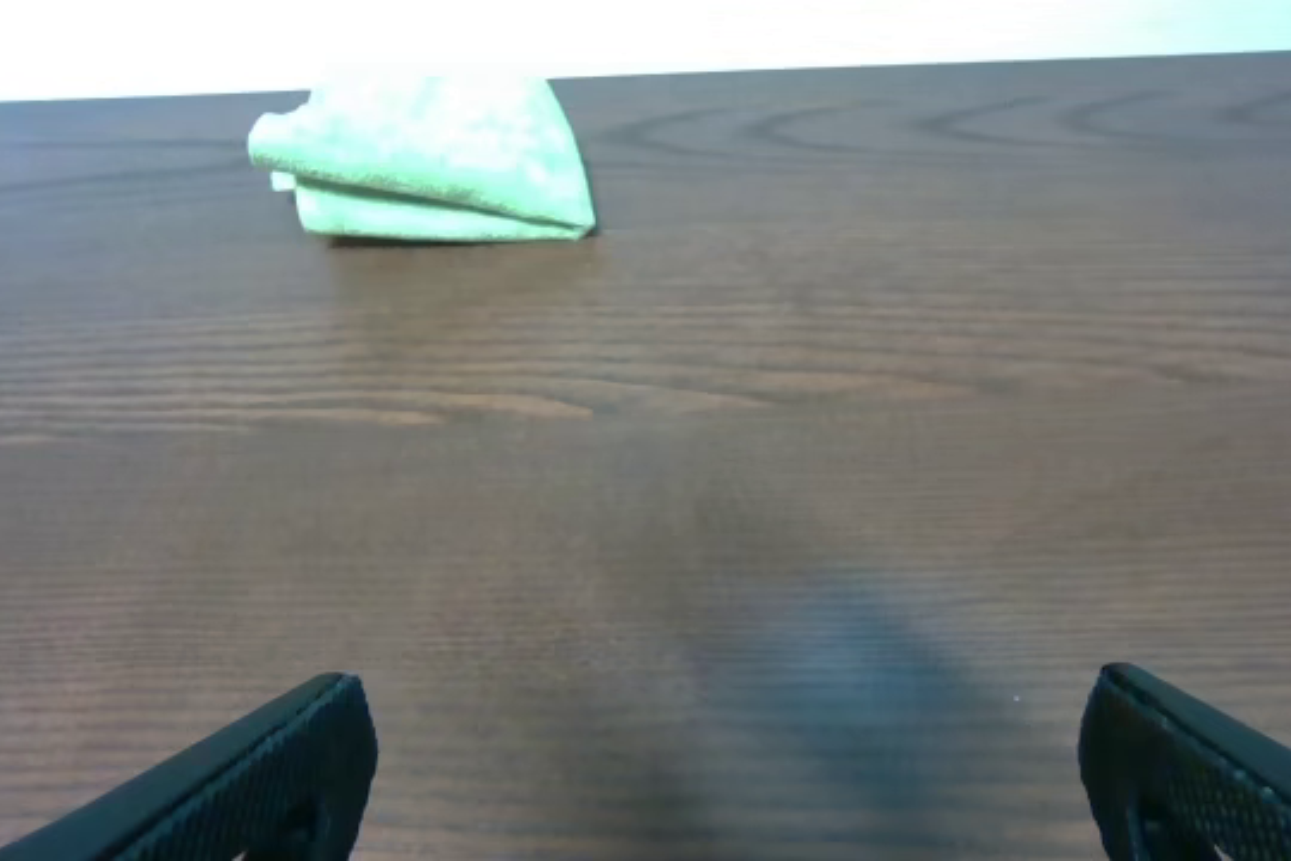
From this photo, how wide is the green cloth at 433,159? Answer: 8.2cm
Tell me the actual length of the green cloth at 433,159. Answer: 15.2cm
